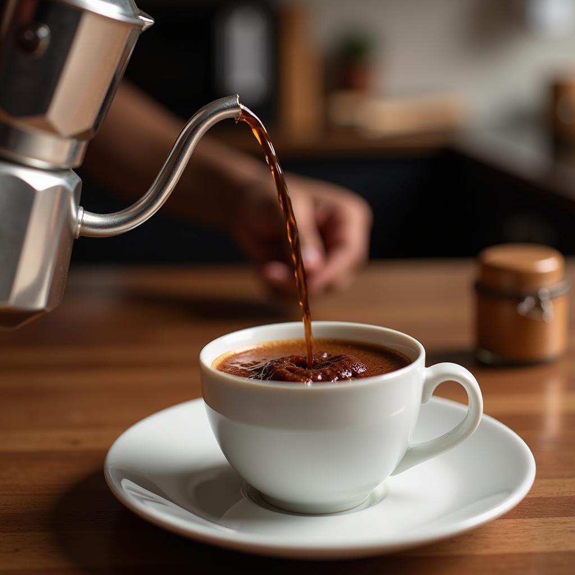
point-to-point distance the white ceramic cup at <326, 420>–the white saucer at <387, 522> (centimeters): 4.7
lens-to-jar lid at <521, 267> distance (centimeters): 70.0
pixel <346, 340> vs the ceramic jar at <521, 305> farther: ceramic jar at <521, 305>
